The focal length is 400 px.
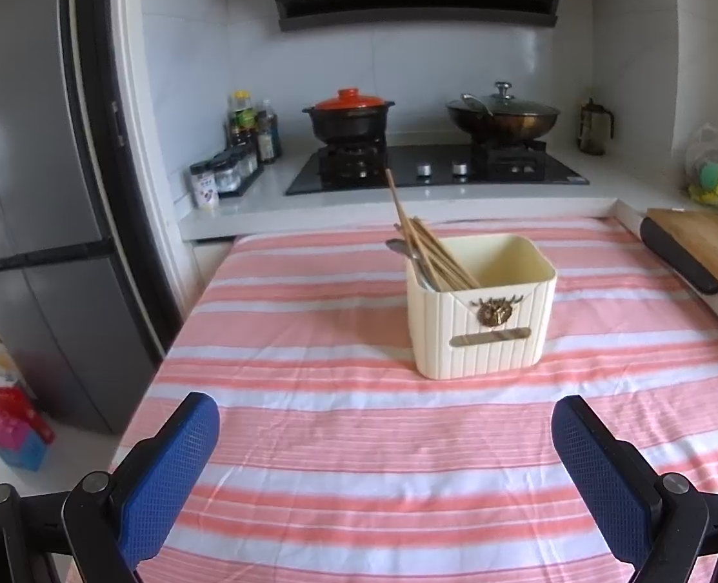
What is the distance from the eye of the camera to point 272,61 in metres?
1.161

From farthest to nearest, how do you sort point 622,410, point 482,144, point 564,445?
point 482,144, point 622,410, point 564,445

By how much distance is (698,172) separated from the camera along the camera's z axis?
699mm

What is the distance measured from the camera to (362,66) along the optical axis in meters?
1.168

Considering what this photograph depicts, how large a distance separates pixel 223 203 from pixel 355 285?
0.471 meters

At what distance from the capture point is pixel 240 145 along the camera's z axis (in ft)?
3.621

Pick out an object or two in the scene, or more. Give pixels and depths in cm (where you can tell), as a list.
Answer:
- gas hob [438,169]: 98.7 cm
- lidded wok [502,115]: 85.6 cm
- grey refrigerator [19,179]
- tabletop [360,502]: 33.6 cm
- cream utensil holder [483,311]: 40.5 cm
- orange lid [349,101]: 95.8 cm

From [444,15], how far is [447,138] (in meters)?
0.428

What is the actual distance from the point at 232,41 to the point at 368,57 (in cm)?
47.3

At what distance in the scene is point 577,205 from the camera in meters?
0.786

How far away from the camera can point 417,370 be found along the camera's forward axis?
47.7 cm

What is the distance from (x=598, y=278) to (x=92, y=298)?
3.894 ft

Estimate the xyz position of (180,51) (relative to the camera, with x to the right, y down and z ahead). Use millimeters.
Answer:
(-461, -601, 803)

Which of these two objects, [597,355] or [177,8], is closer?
[597,355]

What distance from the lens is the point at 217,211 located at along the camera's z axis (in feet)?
2.879

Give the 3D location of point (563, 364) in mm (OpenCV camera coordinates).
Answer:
(255, 93, 449)

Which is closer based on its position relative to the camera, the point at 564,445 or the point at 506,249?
the point at 564,445

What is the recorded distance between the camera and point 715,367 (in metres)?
0.380
